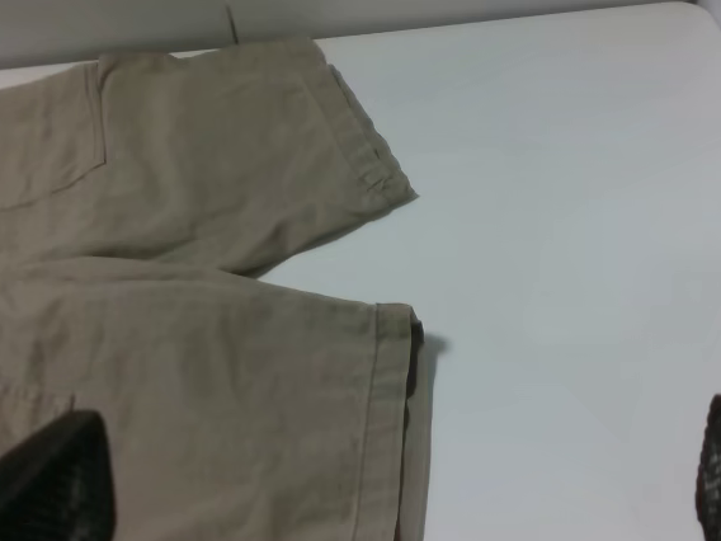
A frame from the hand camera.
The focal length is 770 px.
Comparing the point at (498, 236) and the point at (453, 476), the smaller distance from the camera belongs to the point at (453, 476).
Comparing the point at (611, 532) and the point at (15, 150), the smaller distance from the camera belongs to the point at (611, 532).
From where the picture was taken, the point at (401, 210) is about 52.9cm away.
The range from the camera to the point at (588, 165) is 54.4cm.
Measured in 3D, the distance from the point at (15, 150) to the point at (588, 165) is 41.6cm.
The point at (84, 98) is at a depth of 60.7cm.
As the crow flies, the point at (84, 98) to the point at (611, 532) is 48.3cm.
